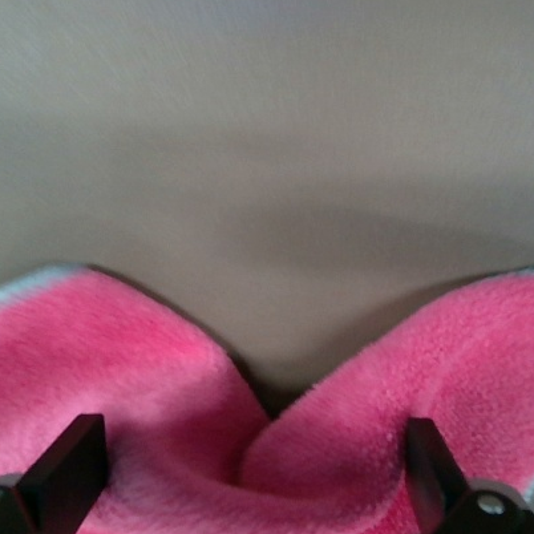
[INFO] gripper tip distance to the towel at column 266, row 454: 1.0 cm
